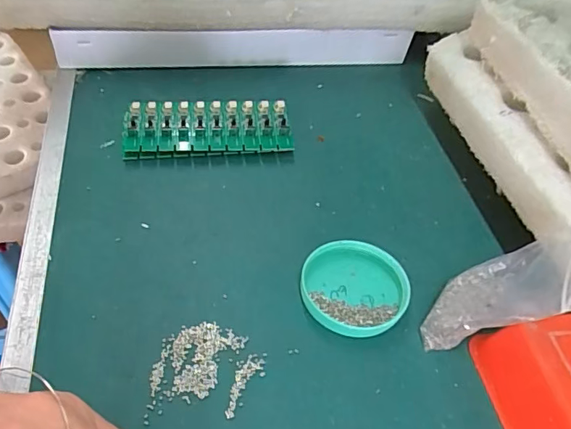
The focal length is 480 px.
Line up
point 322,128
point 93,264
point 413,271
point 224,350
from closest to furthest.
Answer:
point 224,350, point 93,264, point 413,271, point 322,128

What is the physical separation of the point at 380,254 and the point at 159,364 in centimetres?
16.2

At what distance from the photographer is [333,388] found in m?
0.279

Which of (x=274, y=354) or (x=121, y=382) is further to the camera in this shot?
(x=274, y=354)

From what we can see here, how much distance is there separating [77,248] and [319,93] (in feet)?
0.896

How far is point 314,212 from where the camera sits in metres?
0.370

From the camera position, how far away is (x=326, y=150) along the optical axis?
420 millimetres

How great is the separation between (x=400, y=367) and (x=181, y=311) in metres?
0.138

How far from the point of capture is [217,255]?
33.1 centimetres

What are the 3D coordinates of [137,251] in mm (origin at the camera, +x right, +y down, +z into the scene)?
(-107, 26, 325)

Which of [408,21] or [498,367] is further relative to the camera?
[408,21]

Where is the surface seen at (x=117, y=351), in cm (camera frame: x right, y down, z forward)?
(-10.3, 8.4, 27.2)

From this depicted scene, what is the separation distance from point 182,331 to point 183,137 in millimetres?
173

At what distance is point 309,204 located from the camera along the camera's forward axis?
1.226 ft

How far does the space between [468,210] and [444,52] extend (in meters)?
0.137

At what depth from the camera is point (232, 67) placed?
0.485 m

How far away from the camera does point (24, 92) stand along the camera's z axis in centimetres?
69.2

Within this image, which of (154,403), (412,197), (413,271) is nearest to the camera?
(154,403)

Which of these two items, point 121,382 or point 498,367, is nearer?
point 121,382

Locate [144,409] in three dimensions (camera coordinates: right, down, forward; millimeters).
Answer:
(-80, 110, 251)

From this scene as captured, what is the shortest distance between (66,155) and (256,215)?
0.167 meters

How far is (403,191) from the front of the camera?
393 mm

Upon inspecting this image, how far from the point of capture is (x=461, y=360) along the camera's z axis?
0.302 m
